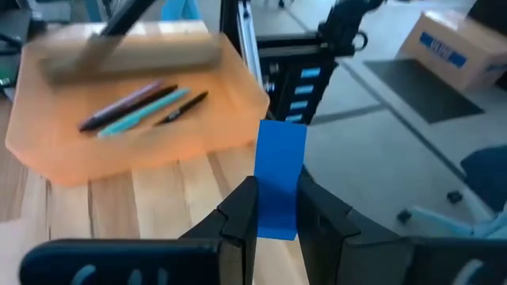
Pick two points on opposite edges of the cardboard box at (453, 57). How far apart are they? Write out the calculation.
True size ~ 65.9 cm
Endpoints: (441, 78), (476, 22)
Apparent size = sqrt((476 - 441)**2 + (78 - 22)**2) = 66 px
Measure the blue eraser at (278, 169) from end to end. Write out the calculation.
True size ~ 4.5 cm
Endpoints: (272, 237), (283, 122)
Apparent size = sqrt((283 - 272)**2 + (237 - 122)**2) = 116 px
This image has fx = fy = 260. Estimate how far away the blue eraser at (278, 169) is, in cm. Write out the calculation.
Distance = focal length * true size / apparent size = 260 * 4.5 / 116 = 10.1 cm
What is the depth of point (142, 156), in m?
0.281
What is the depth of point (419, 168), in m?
1.579
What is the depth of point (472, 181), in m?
1.050
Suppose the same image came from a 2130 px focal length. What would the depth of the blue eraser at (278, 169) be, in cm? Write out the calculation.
Distance = focal length * true size / apparent size = 2130 * 4.5 / 116 = 82.6 cm
